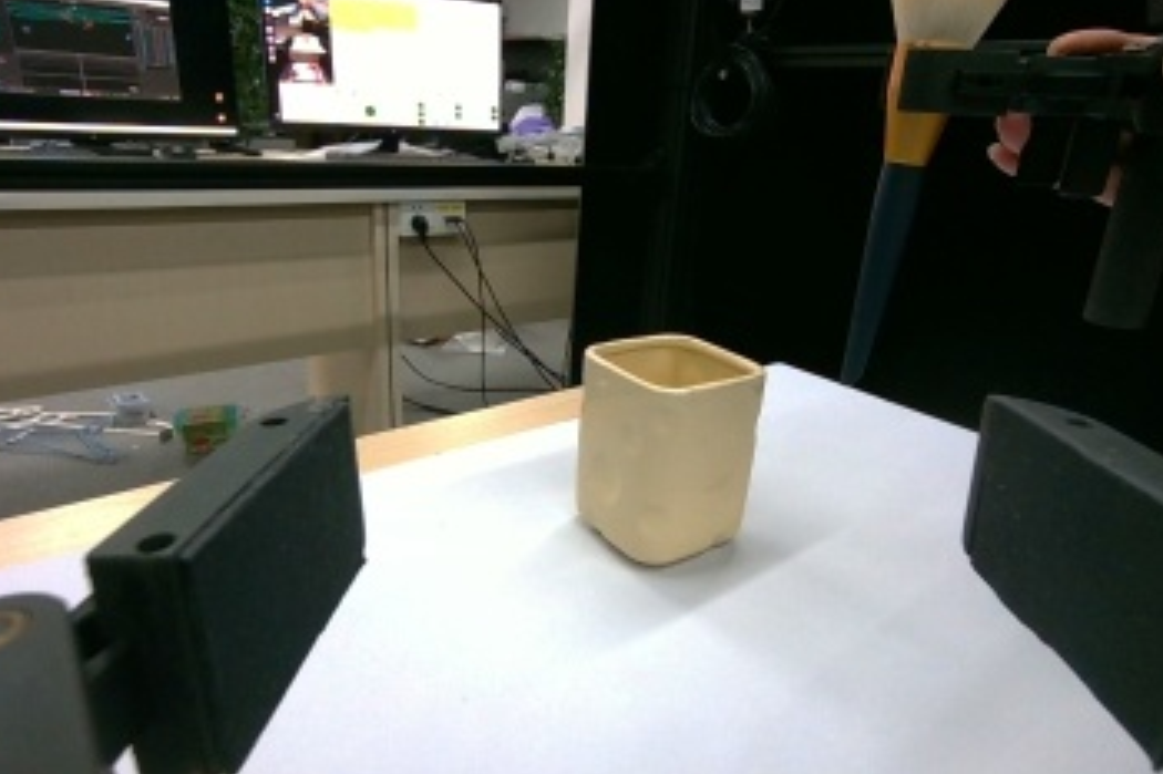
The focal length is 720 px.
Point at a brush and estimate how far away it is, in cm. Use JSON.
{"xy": [951, 24], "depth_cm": 27.5}
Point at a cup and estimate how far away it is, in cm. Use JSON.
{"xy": [672, 393], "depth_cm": 35.9}
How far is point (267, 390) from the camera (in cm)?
221.3
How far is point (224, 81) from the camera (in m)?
1.666
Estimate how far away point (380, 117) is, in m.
1.854
